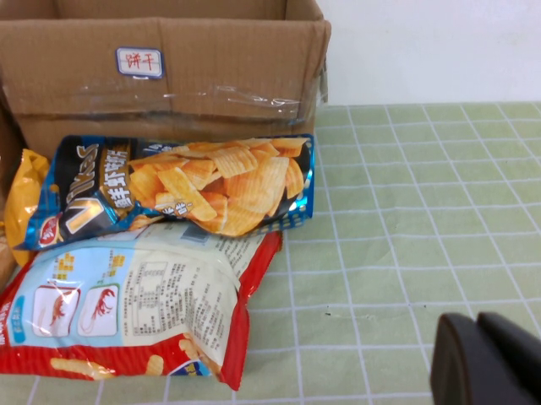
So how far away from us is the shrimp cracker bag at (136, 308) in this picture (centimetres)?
36.6 cm.
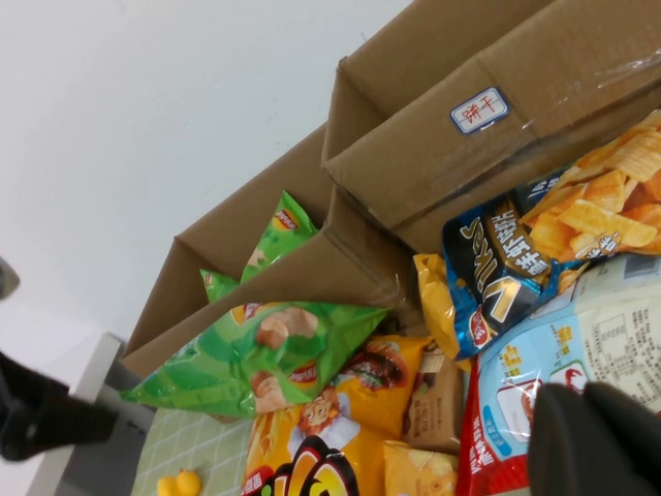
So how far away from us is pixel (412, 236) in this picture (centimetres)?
57.0 cm.
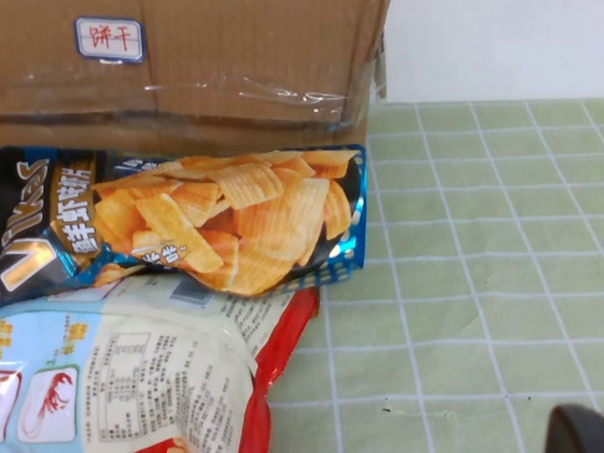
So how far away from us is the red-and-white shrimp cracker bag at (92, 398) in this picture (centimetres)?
36.4 cm.
